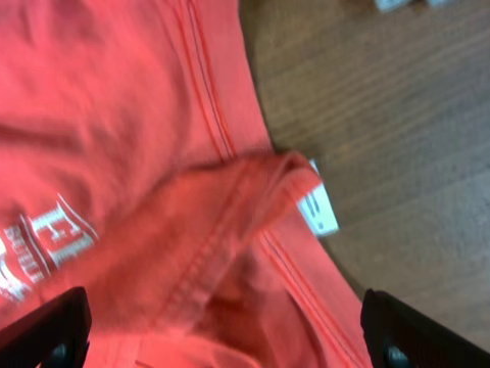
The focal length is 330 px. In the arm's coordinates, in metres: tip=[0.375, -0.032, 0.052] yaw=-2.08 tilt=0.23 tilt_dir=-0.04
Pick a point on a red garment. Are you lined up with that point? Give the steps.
Red garment: pixel (85, 107)
Spot straight below the gripper: (245, 238)
Offset right in the image ≈ -0.075 m
Offset up in the image ≈ 0.054 m
Image right, in the arm's axes = (cos(yaw), sin(yaw)) = (cos(-2.08), sin(-2.08)) = (-0.487, -0.873)
Image up, in the arm's axes = (-sin(yaw), cos(yaw)) = (0.873, -0.487)
Move = offset right × image right + offset up × image up = -0.075 × (-0.487, -0.873) + 0.054 × (0.873, -0.487) = (0.084, 0.039) m
Target = tip + move = (0.375, -0.032) + (0.084, 0.039) = (0.459, 0.007) m
Length of the move = √(0.084² + 0.039²) = 0.093 m
Lined up (within 0.02 m)? 0.093 ≥ 0.02, so no
